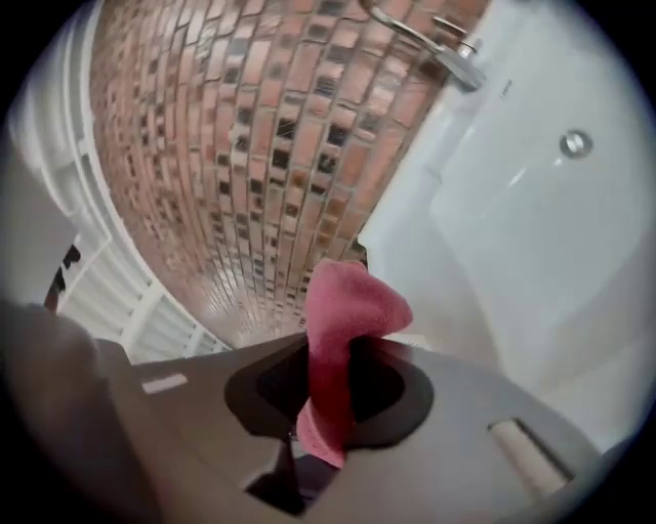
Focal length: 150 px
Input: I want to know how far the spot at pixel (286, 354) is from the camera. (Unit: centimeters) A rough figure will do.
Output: 7 cm
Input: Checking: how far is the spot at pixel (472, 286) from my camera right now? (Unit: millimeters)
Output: 169 mm
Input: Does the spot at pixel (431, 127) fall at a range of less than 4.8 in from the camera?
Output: no
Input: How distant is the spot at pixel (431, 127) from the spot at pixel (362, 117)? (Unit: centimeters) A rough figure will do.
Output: 15 cm
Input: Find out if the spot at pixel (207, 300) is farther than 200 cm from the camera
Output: no
